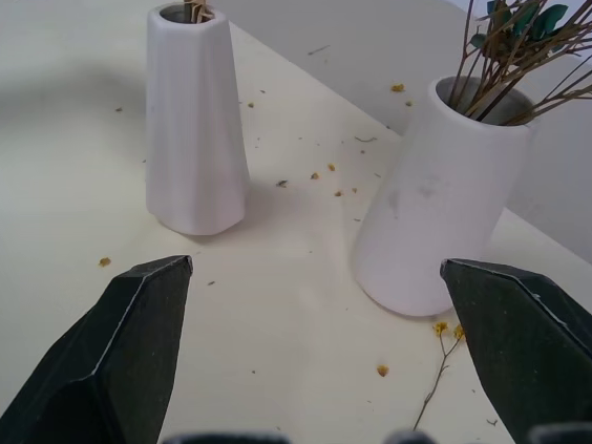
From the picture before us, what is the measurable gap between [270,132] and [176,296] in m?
0.347

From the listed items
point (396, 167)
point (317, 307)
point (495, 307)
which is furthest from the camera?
point (317, 307)

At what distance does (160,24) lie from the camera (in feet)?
0.734

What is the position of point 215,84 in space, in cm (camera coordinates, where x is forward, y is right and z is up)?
(24.3, -4.7, 8.1)

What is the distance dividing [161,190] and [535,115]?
0.752 ft

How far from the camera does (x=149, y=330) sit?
2.90 inches

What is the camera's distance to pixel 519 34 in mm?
179

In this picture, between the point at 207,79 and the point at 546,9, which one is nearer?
the point at 546,9

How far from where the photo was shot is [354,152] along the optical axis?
41.7 cm

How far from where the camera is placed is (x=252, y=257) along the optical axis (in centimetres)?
30.6

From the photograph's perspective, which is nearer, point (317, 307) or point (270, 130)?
point (317, 307)

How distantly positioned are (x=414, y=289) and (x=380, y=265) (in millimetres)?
25

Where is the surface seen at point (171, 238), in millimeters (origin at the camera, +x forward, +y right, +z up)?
(306, -92, -12)

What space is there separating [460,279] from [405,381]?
0.185 m

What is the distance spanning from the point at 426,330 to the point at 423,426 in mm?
66

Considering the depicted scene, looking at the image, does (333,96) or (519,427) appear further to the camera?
(333,96)

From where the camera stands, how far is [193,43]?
0.226 m

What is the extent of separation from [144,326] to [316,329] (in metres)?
0.213

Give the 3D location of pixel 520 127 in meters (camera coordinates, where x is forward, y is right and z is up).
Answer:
(0.192, 0.103, 0.043)

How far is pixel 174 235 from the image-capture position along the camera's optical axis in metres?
0.309

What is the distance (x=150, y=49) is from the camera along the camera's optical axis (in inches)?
9.28

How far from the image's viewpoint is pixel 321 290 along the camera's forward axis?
0.296 metres

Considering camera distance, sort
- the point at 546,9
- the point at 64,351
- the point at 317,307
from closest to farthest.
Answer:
the point at 64,351
the point at 546,9
the point at 317,307
